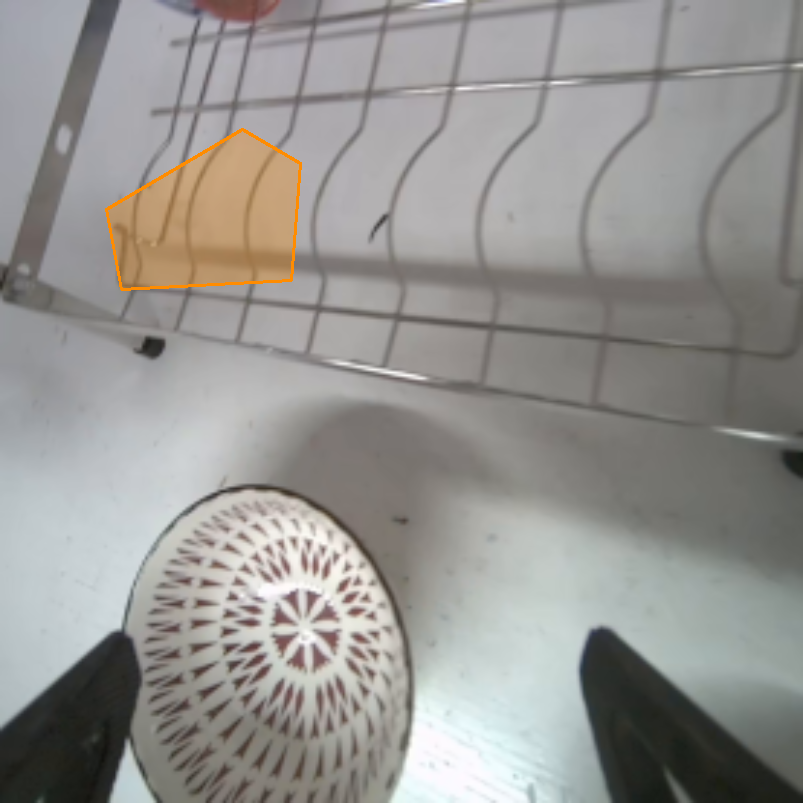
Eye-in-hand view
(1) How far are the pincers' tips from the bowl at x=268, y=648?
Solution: 12.4cm.
